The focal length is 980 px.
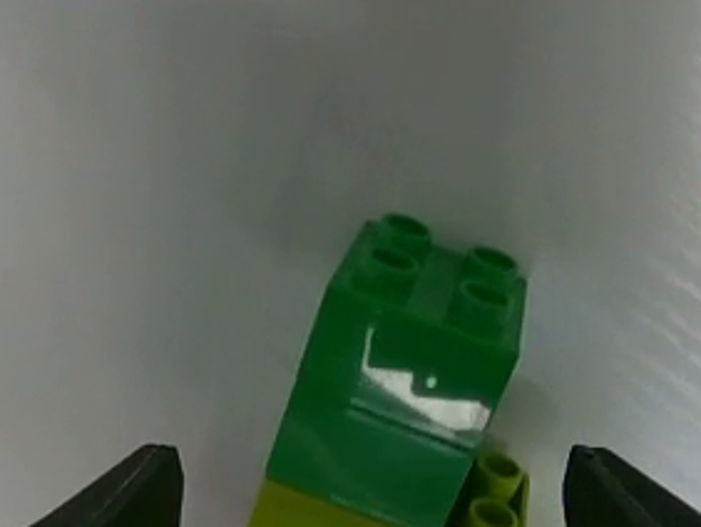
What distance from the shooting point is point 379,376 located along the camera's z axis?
0.154m

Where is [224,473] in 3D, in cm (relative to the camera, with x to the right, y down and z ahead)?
(-2.6, 4.4, 20.4)

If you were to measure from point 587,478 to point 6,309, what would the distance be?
125 millimetres

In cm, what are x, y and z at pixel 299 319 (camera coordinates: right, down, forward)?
(-1.0, 1.1, 18.7)

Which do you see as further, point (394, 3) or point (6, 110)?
point (6, 110)

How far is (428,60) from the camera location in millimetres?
165

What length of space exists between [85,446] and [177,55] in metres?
0.087

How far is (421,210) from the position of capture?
0.174 meters

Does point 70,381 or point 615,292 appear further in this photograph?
point 70,381

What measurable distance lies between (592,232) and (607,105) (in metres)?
0.022

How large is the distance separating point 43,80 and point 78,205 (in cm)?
2.4

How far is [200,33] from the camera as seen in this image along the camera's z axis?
17.1cm

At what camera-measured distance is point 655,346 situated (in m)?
0.174

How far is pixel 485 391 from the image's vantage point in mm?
151

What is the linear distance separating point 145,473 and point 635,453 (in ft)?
0.325

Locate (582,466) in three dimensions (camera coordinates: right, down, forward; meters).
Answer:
(0.032, 0.028, 0.132)

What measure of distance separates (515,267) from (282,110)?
0.161 feet

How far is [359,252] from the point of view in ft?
0.535

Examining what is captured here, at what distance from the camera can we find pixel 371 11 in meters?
0.164

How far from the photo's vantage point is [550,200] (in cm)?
16.9
